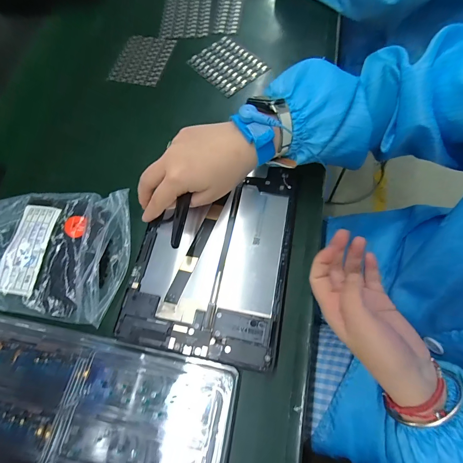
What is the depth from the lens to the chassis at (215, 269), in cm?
29.1
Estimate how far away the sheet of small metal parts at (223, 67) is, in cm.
42.4
